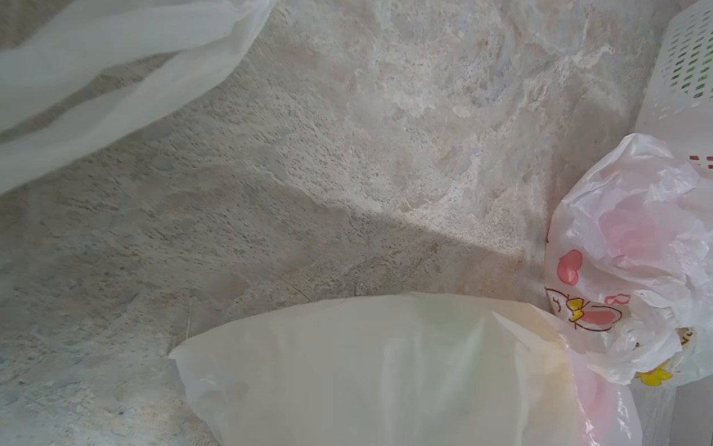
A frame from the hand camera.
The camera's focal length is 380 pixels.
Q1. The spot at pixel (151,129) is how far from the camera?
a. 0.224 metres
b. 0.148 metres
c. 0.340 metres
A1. b. 0.148 metres

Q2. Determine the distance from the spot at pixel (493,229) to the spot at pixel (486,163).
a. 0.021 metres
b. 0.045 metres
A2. b. 0.045 metres

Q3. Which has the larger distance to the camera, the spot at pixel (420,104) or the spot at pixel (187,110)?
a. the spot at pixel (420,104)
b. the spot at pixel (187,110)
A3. a. the spot at pixel (420,104)

